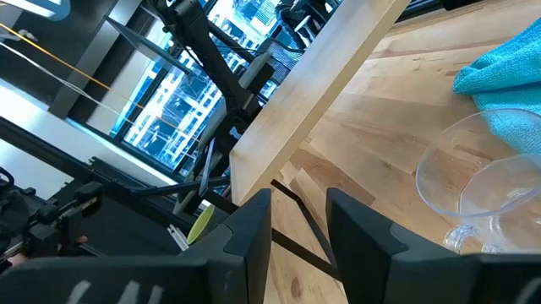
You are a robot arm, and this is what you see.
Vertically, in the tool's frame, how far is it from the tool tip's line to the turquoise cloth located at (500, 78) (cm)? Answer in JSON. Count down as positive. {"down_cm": -3.1}
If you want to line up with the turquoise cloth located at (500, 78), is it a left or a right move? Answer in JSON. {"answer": "right"}
